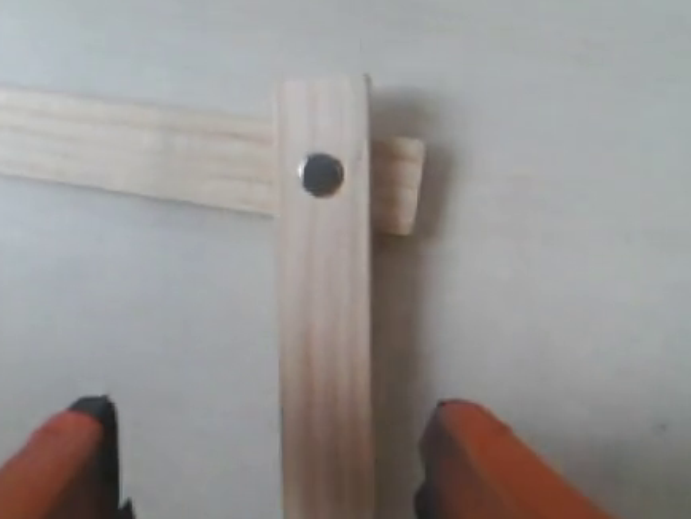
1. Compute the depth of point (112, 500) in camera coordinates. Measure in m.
~0.109 metres
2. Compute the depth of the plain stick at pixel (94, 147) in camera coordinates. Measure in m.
~0.155 metres
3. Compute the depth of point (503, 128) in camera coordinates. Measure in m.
~0.150 metres
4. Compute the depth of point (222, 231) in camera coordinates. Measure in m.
~0.158 metres
